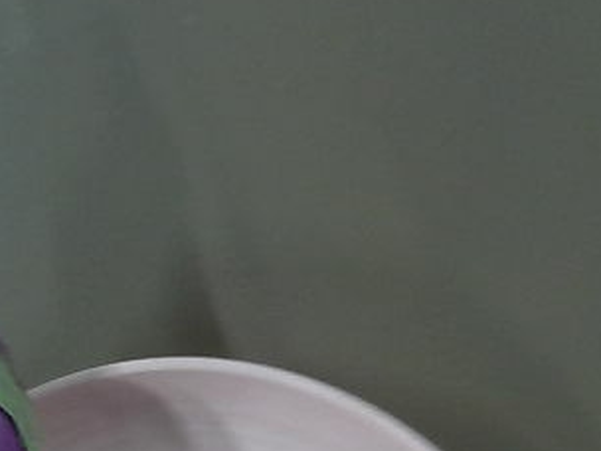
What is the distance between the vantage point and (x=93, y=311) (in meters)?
0.25

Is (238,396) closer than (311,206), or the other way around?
(238,396)

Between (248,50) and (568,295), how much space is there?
10.5 centimetres

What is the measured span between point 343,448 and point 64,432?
0.241ft

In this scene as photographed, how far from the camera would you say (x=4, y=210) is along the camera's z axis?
10.18 inches

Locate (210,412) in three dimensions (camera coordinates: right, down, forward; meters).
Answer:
(-0.023, 0.048, 0.230)

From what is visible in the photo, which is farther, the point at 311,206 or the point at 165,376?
the point at 311,206

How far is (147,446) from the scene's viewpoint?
237 mm

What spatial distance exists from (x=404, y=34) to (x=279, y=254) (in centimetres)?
6.5

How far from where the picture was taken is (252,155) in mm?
249

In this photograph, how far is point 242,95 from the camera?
0.824 feet

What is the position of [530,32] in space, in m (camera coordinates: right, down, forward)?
(0.057, -0.048, 0.241)

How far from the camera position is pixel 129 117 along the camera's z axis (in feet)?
0.84

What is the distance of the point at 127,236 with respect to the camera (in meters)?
0.25

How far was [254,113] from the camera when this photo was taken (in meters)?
0.25

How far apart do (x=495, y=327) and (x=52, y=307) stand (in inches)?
4.74

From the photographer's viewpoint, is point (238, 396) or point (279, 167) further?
point (279, 167)

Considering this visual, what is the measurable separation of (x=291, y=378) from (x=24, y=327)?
0.279ft

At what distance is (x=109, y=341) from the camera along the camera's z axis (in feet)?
0.82

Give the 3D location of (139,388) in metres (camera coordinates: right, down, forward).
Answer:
(-0.041, 0.041, 0.227)

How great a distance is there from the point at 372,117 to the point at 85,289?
9.1cm
